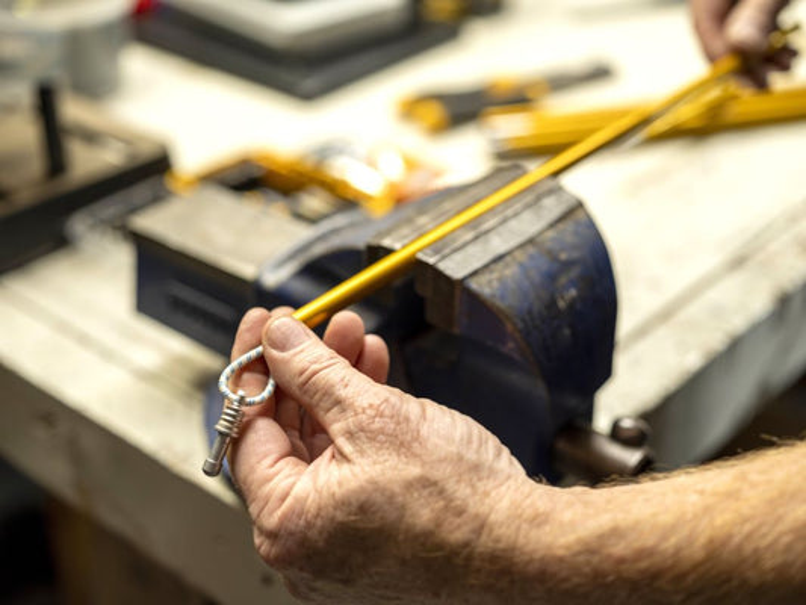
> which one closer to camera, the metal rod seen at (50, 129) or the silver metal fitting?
The silver metal fitting.
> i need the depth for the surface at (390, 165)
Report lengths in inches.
~46.9 inches.
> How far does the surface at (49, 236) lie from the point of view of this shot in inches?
~43.5 inches.
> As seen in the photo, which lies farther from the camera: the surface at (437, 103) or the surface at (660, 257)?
The surface at (437, 103).
